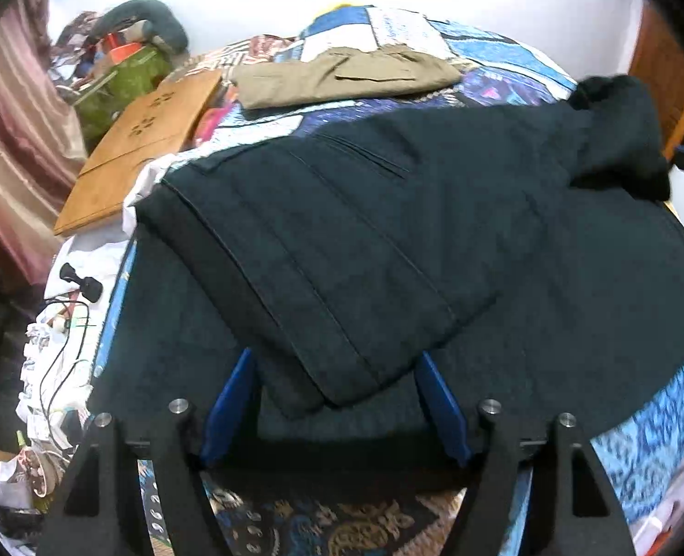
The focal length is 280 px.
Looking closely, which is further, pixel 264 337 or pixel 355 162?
pixel 355 162

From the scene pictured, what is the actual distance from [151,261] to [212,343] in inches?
3.12

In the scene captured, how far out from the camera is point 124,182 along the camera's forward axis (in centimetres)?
36.8

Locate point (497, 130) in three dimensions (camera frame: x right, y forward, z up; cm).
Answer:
(11.1, 15.9, 10.4)

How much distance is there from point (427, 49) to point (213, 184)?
1.958 feet

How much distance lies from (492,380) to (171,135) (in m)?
0.583

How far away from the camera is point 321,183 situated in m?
0.138

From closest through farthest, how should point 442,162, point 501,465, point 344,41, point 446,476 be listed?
1. point 501,465
2. point 446,476
3. point 442,162
4. point 344,41

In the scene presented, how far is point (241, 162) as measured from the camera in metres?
0.147

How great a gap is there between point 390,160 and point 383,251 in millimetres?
62

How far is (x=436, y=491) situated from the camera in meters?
0.088

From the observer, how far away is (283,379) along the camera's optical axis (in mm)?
108

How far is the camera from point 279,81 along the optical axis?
1.092 feet

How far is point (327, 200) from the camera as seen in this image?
133mm

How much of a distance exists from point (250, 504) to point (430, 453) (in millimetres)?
88

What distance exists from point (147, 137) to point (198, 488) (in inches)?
24.61

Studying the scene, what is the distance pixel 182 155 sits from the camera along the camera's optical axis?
23.7 centimetres

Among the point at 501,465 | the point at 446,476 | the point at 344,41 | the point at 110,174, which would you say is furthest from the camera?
the point at 344,41

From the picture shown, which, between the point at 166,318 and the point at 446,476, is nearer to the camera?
the point at 446,476

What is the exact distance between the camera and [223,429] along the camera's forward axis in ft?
0.239

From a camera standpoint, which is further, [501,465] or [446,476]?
[446,476]

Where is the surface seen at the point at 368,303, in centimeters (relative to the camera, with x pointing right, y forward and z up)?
(1.1, 11.2, -1.0)

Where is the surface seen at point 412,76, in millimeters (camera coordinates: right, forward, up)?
(106, 333, 298)
